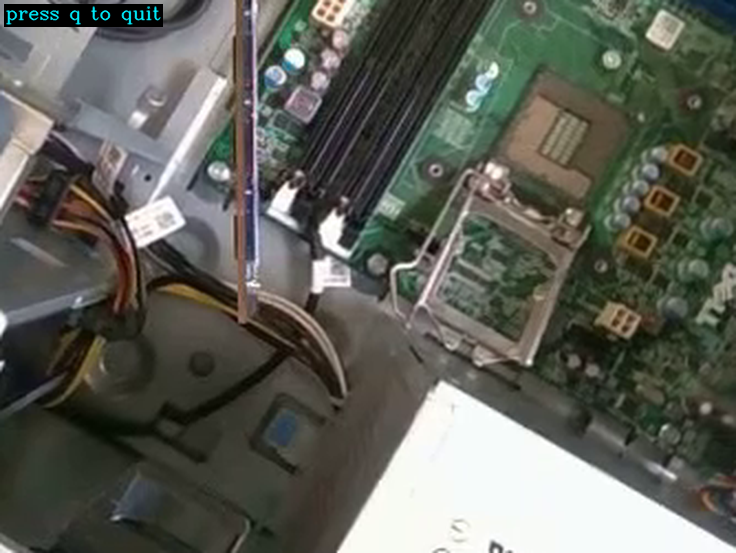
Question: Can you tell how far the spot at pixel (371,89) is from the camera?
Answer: Approx. 334mm.

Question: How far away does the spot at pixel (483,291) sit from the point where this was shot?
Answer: Approx. 347mm.

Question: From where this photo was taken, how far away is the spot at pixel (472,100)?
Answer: Approx. 337mm.

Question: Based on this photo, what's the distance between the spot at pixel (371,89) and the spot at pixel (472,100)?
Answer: Approx. 40mm.

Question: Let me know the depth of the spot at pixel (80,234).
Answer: Approx. 321mm.

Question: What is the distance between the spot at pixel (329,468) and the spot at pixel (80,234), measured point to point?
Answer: Approx. 127mm.

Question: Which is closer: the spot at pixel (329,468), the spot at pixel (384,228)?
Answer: The spot at pixel (329,468).

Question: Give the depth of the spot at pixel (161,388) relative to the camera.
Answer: Approx. 353mm.

